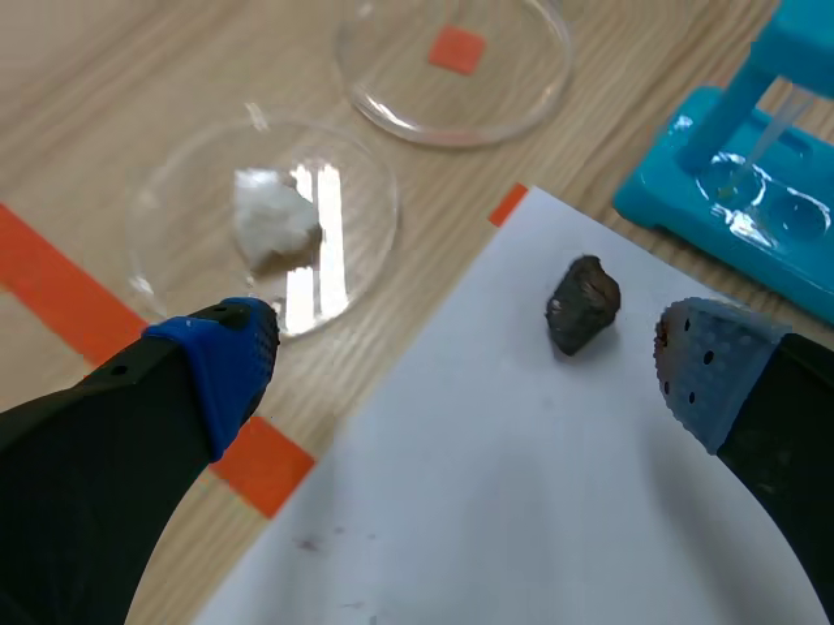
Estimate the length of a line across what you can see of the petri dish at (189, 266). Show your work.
Actual span ~ 9.4 cm
Edges: (130, 203), (394, 244)
Span in the image = sqrt((394 - 130)**2 + (244 - 203)**2) = 267 px
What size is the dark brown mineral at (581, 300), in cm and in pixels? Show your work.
Actual span ~ 2.3 cm
Edges: (548, 329), (610, 277)
Span in the image = sqrt((610 - 548)**2 + (329 - 277)**2) = 81 px
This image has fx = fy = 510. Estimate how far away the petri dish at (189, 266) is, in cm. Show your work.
Depth = focal length * actual span / span in the image = 510 * 9.4 / 267 = 18.0 cm
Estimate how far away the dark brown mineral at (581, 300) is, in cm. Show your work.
Depth = focal length * actual span / span in the image = 510 * 2.3 / 81 = 14.5 cm
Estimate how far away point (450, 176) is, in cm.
18.2
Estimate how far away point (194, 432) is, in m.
0.090
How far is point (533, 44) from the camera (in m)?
0.207
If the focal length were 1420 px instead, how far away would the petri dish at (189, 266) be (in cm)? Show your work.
Depth = focal length * actual span / span in the image = 1420 * 9.4 / 267 = 50.0 cm
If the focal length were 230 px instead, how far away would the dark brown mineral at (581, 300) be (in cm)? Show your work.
Depth = focal length * actual span / span in the image = 230 * 2.3 / 81 = 6.5 cm
